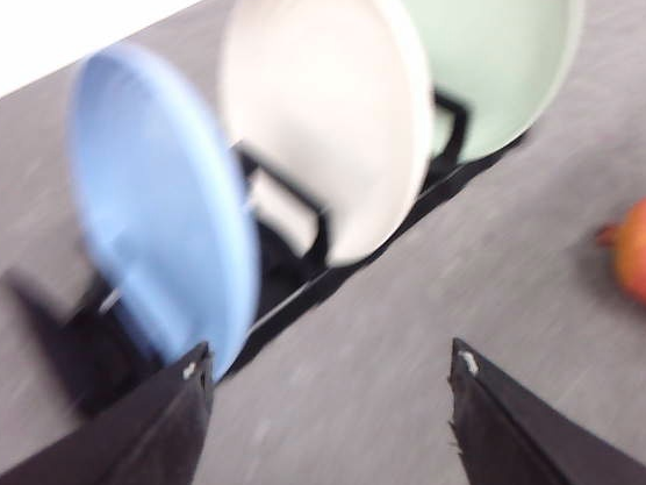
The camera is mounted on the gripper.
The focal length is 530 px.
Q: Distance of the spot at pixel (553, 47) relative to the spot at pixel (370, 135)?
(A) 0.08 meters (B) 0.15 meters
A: B
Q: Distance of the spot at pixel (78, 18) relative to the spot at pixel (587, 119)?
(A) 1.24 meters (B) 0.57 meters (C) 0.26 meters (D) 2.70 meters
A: B
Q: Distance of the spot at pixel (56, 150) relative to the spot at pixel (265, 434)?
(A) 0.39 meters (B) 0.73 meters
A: A
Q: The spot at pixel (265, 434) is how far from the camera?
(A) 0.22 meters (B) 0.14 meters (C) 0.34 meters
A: C
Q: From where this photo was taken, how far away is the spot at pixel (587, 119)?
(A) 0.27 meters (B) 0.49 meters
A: B
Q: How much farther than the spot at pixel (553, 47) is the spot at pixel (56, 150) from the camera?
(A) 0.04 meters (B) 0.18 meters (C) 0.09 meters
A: B
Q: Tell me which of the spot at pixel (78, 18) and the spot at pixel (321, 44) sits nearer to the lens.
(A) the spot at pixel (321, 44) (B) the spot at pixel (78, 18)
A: A
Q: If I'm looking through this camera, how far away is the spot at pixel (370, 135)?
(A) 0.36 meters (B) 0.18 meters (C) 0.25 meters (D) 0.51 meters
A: A
